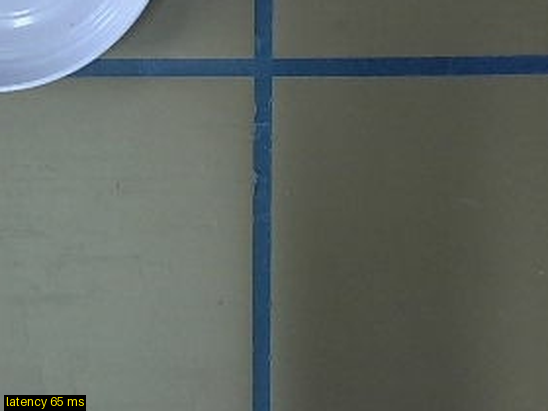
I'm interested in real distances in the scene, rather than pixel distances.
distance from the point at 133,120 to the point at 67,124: 0.037 metres
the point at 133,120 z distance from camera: 0.487 metres
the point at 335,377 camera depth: 0.518 metres
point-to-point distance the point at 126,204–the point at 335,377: 0.150 metres
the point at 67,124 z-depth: 0.486 metres
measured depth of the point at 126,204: 0.496 metres
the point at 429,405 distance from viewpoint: 0.523 metres
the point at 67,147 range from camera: 0.489 metres
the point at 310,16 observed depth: 0.480 metres
